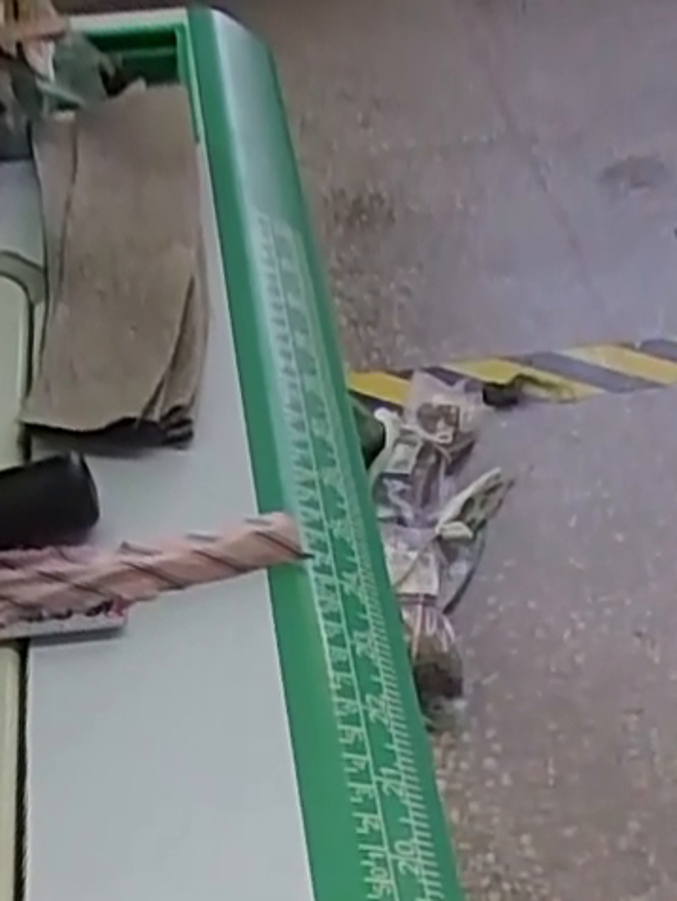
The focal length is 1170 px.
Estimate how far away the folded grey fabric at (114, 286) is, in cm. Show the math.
Edges: (135, 82), (118, 444)
Actual size ≈ 14.5 cm
Size in the image = √((135 − 118)² + (444 − 82)²) = 362 px
Depth = focal length × actual size / size in the image = 1170 × 14.5 / 362 = 46.9 cm
